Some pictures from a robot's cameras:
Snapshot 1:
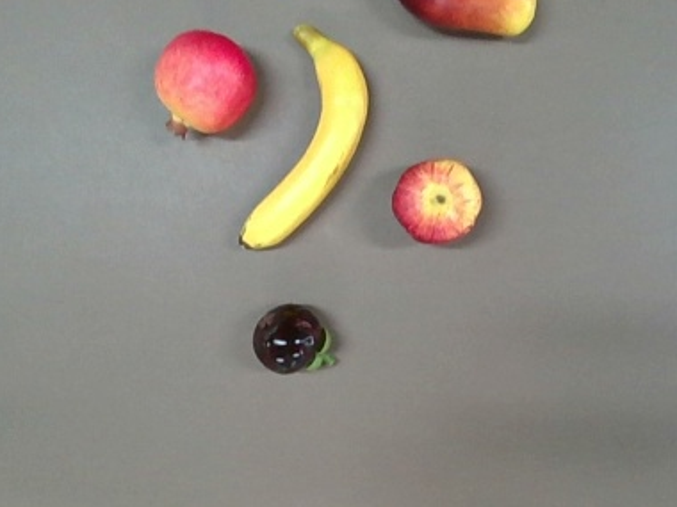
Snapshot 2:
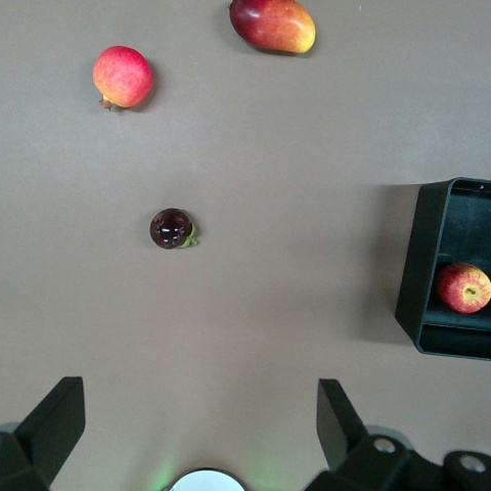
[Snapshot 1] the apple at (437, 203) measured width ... 0.070 metres.
